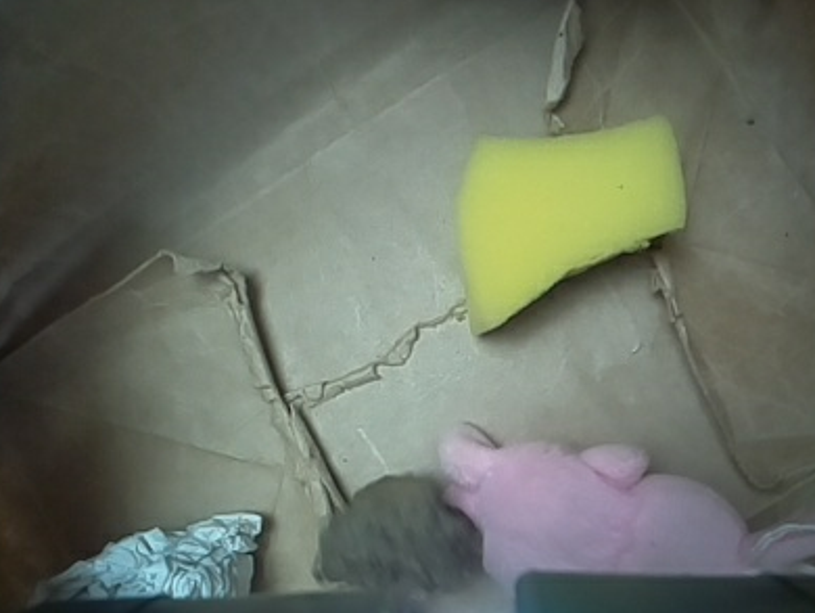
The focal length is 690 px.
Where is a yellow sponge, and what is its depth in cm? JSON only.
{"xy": [569, 210], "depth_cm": 15.7}
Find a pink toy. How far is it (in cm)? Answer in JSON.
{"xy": [640, 519], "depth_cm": 16.0}
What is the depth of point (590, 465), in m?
0.166
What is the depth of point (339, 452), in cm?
19.8
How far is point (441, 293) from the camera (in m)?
0.194
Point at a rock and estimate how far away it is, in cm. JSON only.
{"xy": [398, 532], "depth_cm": 17.3}
